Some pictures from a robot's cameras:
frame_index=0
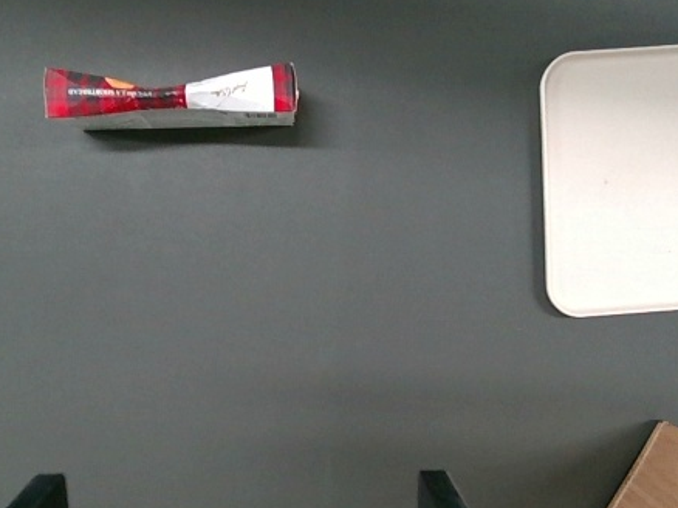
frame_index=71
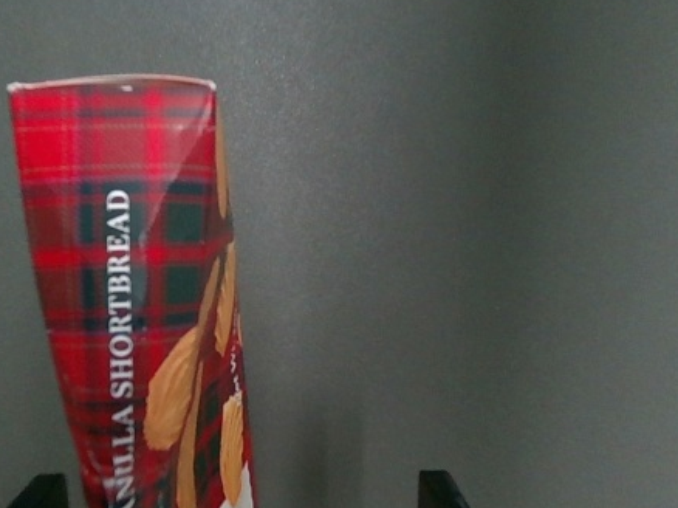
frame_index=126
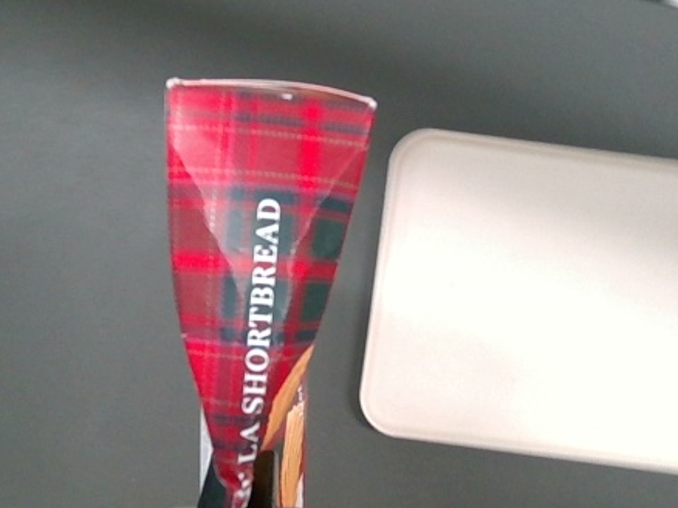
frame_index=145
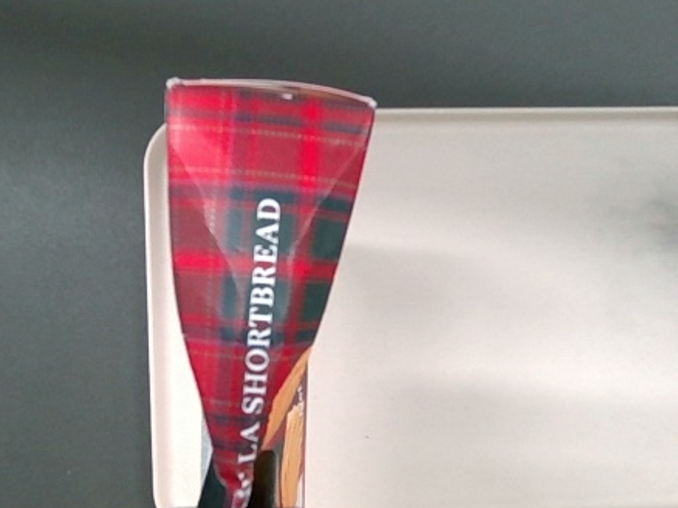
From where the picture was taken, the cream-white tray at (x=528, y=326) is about 15.7 inches away.
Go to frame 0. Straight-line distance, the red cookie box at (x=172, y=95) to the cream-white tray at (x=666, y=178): 19.6 inches.
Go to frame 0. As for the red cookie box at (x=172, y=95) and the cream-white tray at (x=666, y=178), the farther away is the cream-white tray.
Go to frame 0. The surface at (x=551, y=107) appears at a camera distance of 24.9 inches.
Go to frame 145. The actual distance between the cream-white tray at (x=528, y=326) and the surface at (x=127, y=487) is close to 10.9 inches.
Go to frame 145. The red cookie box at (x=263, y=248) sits 4.5 inches from the camera.
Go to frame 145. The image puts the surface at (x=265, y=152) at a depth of 4.5 inches.
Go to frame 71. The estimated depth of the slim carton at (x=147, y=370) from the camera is 4.6 inches.
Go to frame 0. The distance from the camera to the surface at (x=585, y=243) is 25.3 inches.
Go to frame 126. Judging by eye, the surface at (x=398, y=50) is 21.1 inches from the camera.
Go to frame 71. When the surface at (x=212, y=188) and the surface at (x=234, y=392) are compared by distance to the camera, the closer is the surface at (x=212, y=188).
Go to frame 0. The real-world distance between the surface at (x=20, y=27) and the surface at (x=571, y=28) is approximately 21.6 inches.
